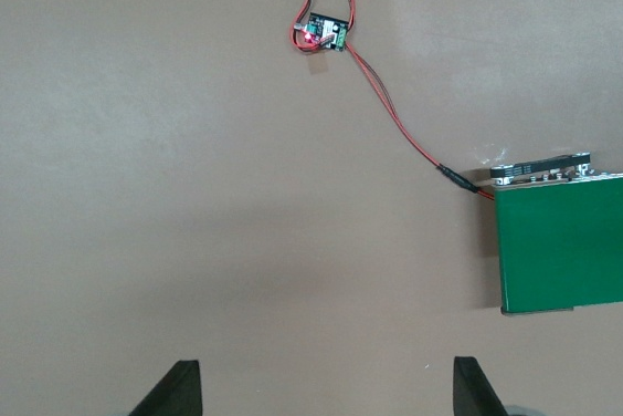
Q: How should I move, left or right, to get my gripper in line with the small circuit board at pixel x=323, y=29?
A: The answer is left.
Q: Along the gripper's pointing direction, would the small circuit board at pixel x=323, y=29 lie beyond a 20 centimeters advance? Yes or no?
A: yes
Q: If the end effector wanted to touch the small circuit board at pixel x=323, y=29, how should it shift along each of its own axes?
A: The gripper should go 3.1 centimeters to the left, 24.4 centimeters up and 37.6 centimeters forward.
